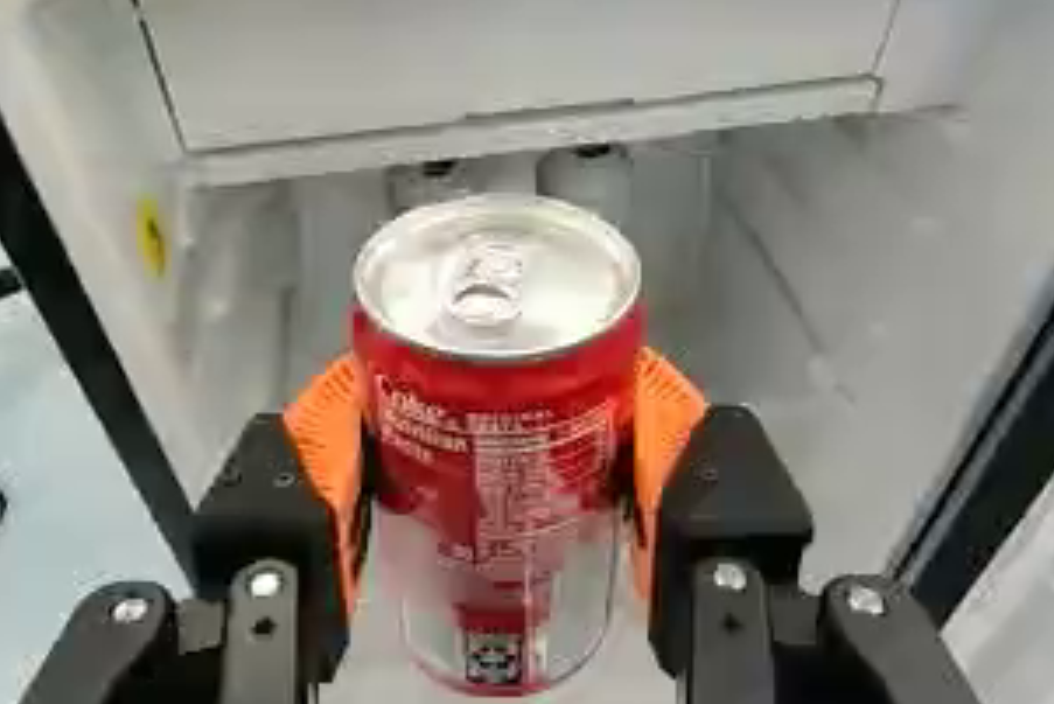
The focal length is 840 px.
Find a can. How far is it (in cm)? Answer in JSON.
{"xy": [502, 320], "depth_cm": 15.7}
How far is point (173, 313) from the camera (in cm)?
33.4
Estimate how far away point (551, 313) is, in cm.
16.1
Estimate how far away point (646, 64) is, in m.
0.317
